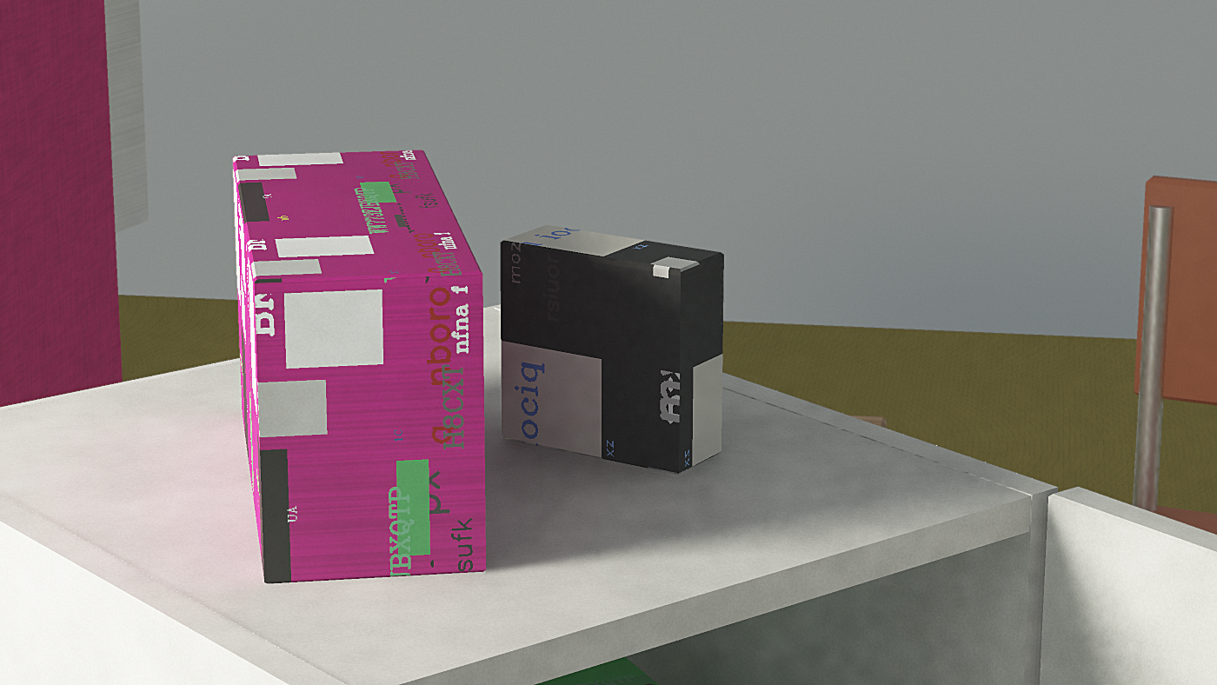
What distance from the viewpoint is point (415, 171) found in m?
0.960

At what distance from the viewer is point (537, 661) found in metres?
0.805

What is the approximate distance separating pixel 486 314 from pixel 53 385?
1.484 meters

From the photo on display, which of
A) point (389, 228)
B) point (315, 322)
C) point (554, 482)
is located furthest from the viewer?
point (554, 482)

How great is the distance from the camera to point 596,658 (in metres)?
0.819

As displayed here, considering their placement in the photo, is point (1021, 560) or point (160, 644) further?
point (1021, 560)

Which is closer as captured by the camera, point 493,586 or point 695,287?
point 493,586

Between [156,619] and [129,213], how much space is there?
18.898 ft

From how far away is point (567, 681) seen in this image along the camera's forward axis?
1.032 m

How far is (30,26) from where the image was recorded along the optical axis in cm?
245.3

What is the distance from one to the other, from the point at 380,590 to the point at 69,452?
0.175m

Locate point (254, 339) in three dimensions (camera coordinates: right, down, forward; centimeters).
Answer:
(-10.5, -0.1, 84.3)

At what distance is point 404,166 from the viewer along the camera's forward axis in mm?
967

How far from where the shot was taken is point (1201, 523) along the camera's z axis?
10.593ft

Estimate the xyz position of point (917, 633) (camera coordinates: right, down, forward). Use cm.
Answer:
(10.7, 10.1, 98.1)

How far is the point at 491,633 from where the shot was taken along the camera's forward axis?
81.1 centimetres

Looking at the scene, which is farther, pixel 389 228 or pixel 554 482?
pixel 554 482

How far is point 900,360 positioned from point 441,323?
184.58 inches

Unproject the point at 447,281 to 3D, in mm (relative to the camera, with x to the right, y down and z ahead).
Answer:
(-47, -18, 830)

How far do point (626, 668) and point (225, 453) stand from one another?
178mm

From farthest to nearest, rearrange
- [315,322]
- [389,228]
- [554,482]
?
[554,482]
[389,228]
[315,322]

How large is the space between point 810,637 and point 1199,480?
3884 mm

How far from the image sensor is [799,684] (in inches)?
40.79
